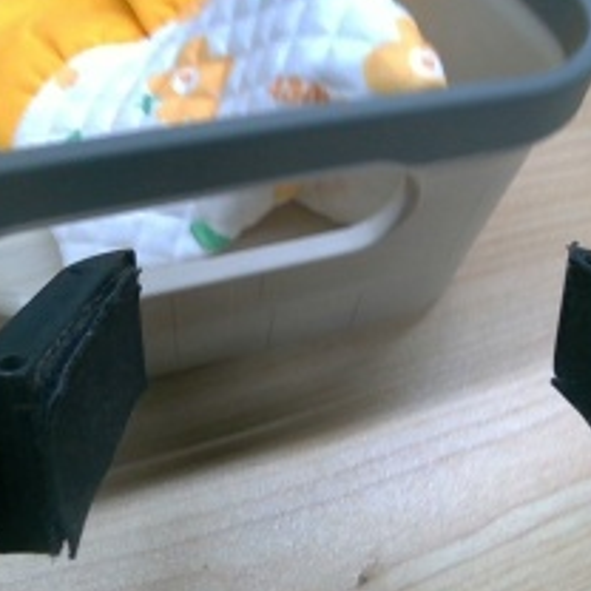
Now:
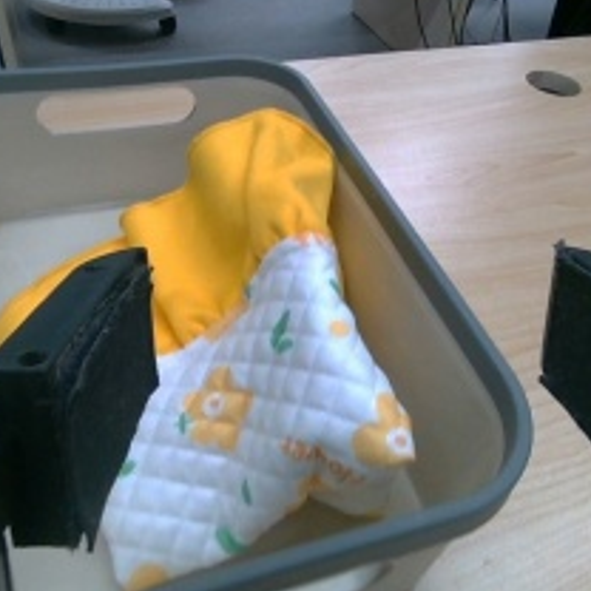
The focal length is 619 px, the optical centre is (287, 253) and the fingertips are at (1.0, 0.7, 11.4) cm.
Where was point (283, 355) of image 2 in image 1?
out of view
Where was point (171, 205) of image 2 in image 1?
out of view
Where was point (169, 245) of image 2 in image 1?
out of view
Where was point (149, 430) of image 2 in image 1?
[107, 120]
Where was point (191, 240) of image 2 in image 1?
out of view
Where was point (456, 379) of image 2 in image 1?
[493, 29]
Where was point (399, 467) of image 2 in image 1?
[424, 89]
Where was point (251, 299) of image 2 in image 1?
out of view
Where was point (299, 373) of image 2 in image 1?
[293, 3]
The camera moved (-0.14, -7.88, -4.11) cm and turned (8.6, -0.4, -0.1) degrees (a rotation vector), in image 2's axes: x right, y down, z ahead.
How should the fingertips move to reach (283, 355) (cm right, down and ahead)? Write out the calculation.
Match in image 1: out of view, so can't triangulate
Estimated depth ≈ 21.2 cm
Right of the camera = (x − centre x) × depth ÷ focal length = (283 − 287) × 21.2 ÷ 619 = -0.1 cm
Down from the camera = (y − centre y) × depth ÷ focal length = (355 − 253) × 21.2 ÷ 619 = 3.5 cm
From the fingertips = (right, down, depth) − fingertips = (-0.1, 3.5, 21.2) − (1.0, 0.7, 11.4) = (-1.1, 2.8, 9.8) cm
Between the fingers? no
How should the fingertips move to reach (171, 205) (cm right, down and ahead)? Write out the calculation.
Match in image 1: out of view, so can't triangulate
Estimated depth ≈ 28.6 cm
Right of the camera = (x − centre x) × depth ÷ focal length = (171 − 287) × 28.6 ÷ 619 = -5.4 cm
Down from the camera = (y − centre y) × depth ÷ focal length = (205 − 253) × 28.6 ÷ 619 = -2.2 cm
From the fingertips = (right, down, depth) − fingertips = (-5.4, -2.2, 28.6) − (1.0, 0.7, 11.4) = (-6.4, -2.9, 17.2) cm
Between the fingers? no
